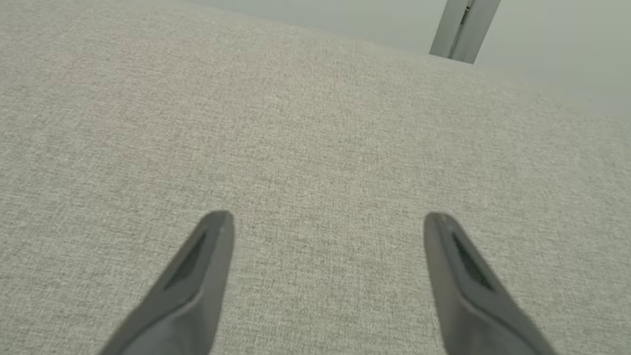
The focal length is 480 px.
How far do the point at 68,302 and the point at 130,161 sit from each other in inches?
3.33

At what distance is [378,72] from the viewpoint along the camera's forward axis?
380 mm

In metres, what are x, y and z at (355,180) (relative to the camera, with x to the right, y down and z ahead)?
(0.022, 0.002, 0.260)

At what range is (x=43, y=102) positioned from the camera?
10.52 inches

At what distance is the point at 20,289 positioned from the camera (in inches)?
6.95

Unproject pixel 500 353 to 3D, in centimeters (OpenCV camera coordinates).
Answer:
(2.8, 2.6, 6.9)

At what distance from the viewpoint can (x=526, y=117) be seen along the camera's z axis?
14.33 inches

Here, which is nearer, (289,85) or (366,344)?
(366,344)

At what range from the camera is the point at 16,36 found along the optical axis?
327mm

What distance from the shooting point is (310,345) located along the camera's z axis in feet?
0.594

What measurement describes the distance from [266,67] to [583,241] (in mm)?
234

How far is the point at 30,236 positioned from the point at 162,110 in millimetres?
110

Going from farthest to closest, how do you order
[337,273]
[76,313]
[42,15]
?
[42,15] > [337,273] > [76,313]

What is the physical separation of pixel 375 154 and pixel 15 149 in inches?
7.55

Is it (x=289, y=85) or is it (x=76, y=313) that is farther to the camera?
(x=289, y=85)

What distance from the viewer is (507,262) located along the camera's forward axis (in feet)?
0.764

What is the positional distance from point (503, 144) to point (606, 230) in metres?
0.085

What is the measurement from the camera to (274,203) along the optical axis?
0.770 ft

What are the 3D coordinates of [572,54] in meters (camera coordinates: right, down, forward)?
(0.404, -0.193, 0.747)

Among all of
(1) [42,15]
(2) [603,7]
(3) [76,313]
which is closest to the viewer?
(3) [76,313]

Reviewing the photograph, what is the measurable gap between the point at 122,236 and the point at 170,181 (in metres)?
0.041

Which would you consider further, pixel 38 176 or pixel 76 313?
pixel 38 176

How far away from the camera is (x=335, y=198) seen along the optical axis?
0.245 meters
